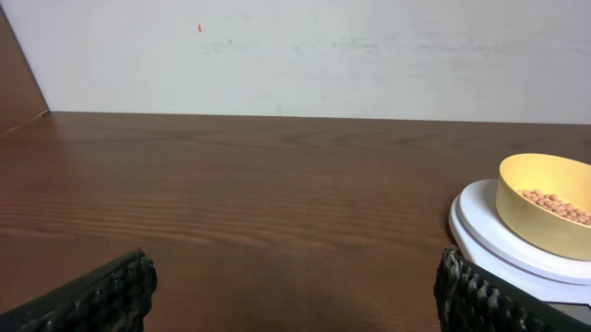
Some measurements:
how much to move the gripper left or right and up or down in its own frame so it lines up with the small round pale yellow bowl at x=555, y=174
Go 27.4 centimeters right and 7.5 centimeters down.

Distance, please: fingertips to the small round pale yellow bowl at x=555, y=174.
My estimate: 35.3 centimeters.

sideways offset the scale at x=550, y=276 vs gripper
It's 21.8 centimeters right.

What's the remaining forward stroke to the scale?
Looks like 11.8 centimeters.

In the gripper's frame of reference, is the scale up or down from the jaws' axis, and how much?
12.6 centimeters down relative to the gripper axis.

